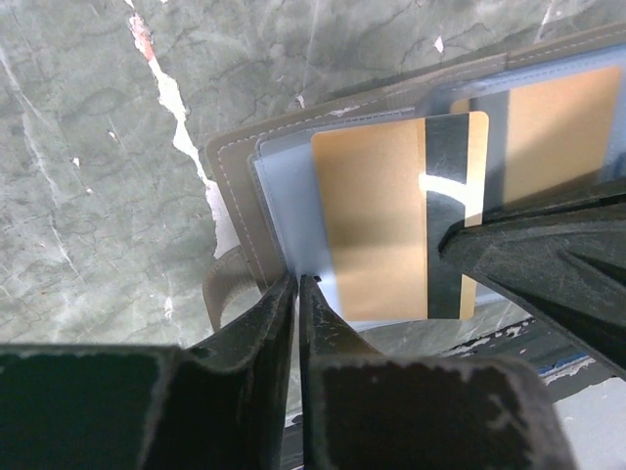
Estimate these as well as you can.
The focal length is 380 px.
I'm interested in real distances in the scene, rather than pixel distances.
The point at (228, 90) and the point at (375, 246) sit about 7 cm from each other.
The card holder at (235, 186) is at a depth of 12 cm.
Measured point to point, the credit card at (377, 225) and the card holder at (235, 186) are 5 cm apart.
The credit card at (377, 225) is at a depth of 14 cm.
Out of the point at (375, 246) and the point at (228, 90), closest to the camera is the point at (228, 90).
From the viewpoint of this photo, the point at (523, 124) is 13 cm away.
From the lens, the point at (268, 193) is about 13 cm away.
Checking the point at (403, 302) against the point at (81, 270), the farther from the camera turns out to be the point at (403, 302).
